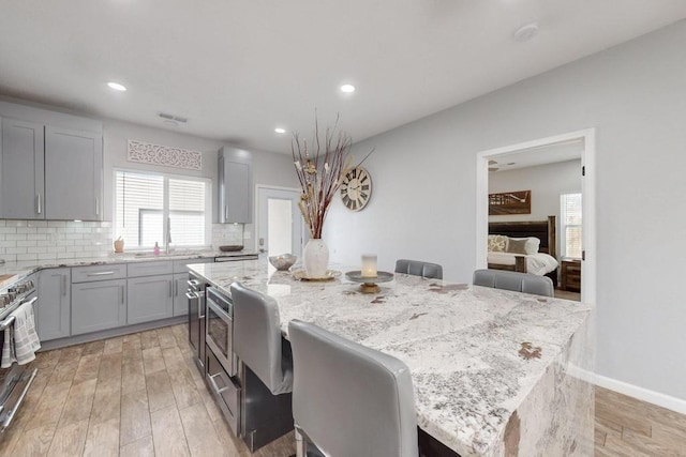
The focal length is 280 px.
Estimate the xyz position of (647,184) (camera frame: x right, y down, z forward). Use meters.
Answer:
(2.19, -0.32, 2.03)

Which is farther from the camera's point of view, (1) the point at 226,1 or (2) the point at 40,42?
(2) the point at 40,42

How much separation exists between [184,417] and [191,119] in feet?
10.7

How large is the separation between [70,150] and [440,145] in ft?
13.5

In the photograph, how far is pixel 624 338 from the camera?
6.93ft

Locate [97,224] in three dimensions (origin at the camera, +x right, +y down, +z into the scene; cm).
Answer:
(-307, -5, 351)

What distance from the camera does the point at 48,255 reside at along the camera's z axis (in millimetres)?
3207

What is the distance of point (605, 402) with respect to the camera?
201 centimetres

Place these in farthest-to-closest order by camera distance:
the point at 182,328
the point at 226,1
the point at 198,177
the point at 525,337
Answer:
the point at 198,177 > the point at 182,328 > the point at 226,1 > the point at 525,337

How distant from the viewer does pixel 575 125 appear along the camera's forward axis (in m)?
2.35

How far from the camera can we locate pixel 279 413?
1.61m

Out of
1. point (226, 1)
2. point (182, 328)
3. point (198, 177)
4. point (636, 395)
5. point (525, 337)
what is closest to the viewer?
point (525, 337)

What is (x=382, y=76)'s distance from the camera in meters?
2.57

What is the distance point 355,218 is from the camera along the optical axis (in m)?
4.57

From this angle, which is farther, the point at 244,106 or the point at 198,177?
the point at 198,177

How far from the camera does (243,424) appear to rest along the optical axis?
5.03 ft

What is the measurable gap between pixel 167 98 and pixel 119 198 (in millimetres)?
1606

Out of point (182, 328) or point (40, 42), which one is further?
point (182, 328)

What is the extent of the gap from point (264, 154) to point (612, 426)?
5132 millimetres

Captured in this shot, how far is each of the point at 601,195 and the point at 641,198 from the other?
0.72 ft

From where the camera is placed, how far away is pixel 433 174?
3402 mm

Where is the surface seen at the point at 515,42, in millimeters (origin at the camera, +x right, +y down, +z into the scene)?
(1275, -1382, 2088)

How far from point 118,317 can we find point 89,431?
1770 mm
